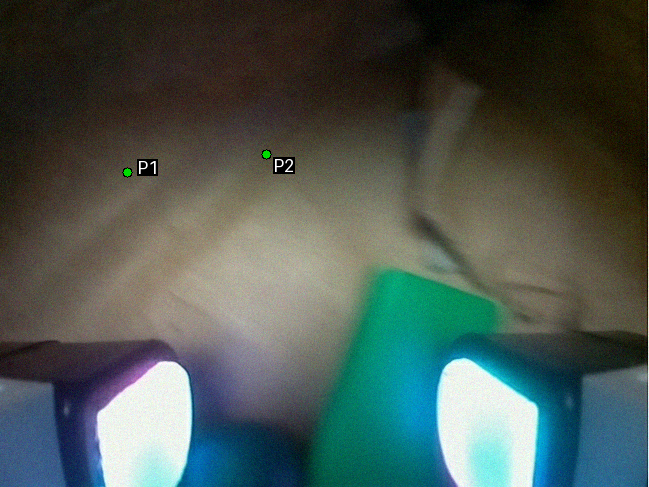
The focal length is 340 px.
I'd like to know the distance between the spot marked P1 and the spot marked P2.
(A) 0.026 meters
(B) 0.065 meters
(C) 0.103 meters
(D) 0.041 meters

D

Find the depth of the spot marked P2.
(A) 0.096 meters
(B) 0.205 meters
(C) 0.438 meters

A

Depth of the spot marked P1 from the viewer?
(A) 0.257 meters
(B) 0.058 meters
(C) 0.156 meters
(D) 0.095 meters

D

